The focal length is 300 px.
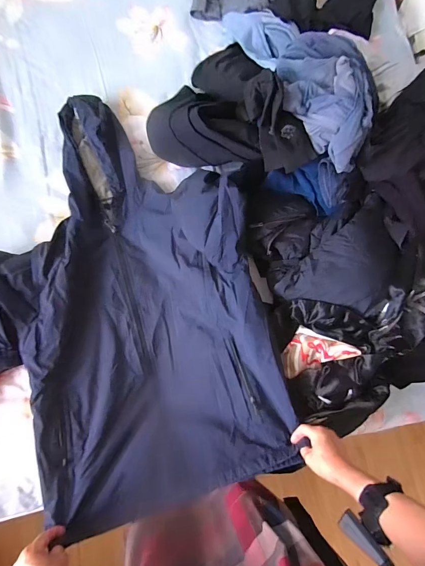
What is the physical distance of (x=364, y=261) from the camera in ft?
2.071

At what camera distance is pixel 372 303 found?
626mm

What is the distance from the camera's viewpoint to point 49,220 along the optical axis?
700 millimetres

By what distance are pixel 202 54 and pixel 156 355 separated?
0.763 m

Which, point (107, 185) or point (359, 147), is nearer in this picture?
point (359, 147)

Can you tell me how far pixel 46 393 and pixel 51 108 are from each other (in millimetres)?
668

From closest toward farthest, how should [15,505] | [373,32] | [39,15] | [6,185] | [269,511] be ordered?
[269,511] → [15,505] → [6,185] → [39,15] → [373,32]

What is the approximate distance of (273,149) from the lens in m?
0.610

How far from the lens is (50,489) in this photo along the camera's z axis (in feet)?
1.679

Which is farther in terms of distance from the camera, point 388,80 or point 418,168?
point 388,80

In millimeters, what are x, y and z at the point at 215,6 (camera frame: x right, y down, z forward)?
(8, -725, 836)

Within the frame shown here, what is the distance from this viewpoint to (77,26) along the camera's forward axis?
2.618ft

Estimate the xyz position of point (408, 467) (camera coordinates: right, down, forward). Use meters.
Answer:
(0.745, 0.705, 1.121)

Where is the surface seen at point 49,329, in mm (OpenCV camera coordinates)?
(-321, 93, 589)

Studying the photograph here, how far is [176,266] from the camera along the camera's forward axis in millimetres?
664

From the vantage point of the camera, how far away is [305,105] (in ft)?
1.983

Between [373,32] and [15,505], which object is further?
[373,32]

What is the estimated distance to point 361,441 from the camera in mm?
1155

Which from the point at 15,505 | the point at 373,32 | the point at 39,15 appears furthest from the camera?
the point at 373,32

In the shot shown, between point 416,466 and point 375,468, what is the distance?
0.160 meters

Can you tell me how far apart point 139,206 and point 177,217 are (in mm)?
119

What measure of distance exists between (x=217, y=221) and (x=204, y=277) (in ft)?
0.386

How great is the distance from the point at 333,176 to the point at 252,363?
424 mm
